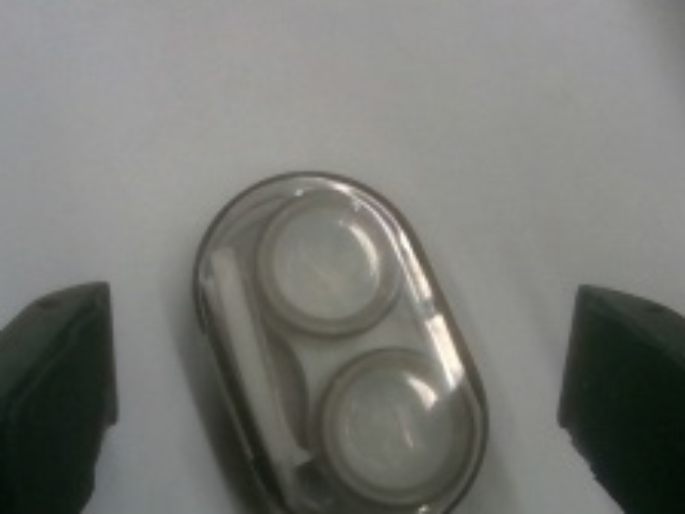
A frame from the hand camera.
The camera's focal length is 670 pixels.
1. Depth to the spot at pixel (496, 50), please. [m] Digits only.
0.147
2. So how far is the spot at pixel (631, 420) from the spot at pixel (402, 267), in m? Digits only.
0.044
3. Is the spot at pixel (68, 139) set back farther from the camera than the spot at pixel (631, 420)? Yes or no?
yes
